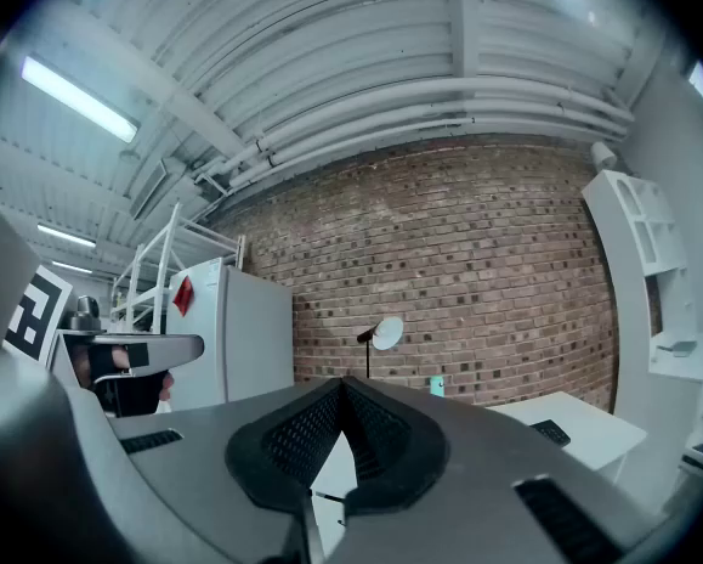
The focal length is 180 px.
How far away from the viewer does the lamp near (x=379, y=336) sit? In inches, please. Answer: 27.5in from the camera.
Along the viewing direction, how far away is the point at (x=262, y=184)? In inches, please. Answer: That's 60.0in.
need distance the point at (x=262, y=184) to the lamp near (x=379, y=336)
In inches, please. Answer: Around 66.9in.
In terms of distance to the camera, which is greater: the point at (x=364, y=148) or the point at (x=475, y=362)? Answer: The point at (x=364, y=148) is further away.
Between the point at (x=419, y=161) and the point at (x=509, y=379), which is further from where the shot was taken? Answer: The point at (x=419, y=161) is the more distant one.
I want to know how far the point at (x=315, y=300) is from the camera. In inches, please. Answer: Close to 44.6in.
